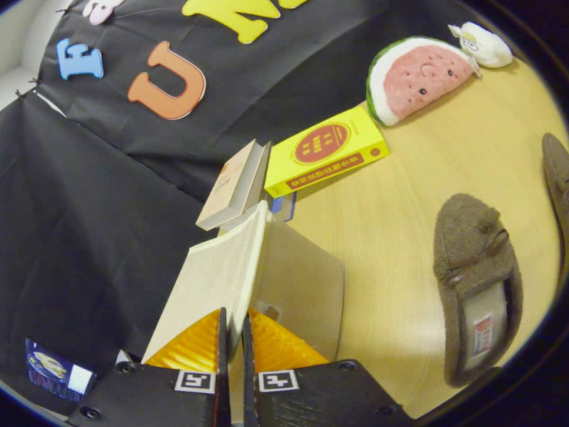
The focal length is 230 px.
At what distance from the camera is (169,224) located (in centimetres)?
94.3

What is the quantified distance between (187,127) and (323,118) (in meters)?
0.535

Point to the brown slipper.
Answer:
(473, 283)

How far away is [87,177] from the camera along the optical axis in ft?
2.479

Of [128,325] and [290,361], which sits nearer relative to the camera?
[290,361]

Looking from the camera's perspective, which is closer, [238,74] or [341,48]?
[341,48]

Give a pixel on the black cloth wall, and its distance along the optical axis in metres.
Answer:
[64,233], 0.638 metres

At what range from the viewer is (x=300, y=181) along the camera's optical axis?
0.475 meters

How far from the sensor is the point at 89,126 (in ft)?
2.559

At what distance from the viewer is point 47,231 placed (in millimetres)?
576

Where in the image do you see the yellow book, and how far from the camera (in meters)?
(326,150), 0.454 meters

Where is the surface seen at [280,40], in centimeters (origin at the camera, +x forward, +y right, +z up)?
(50.4, 2.4, 60.3)

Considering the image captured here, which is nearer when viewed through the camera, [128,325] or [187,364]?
[187,364]

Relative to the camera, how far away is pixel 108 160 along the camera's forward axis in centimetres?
83.6

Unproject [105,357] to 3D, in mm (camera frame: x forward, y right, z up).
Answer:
(565, -740, -765)

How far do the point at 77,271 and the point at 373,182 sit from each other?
110.3 centimetres

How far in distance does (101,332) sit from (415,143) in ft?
4.202

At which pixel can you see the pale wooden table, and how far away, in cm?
(420, 183), 31.3 cm

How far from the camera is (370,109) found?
1.359ft

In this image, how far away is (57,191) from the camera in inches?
25.38

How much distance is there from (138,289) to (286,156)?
85.4 centimetres
